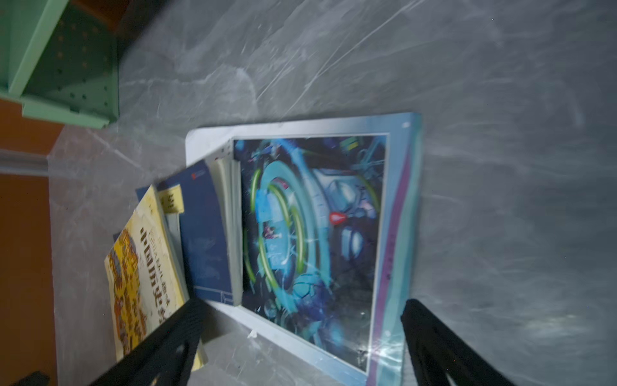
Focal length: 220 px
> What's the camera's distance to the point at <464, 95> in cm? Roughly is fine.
14
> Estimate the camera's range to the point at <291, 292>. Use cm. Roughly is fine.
19
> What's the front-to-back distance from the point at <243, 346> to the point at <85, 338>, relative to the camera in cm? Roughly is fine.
20
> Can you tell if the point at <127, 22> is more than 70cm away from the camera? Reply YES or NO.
NO
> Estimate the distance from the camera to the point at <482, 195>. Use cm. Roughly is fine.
13
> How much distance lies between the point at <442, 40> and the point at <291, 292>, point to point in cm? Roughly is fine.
21
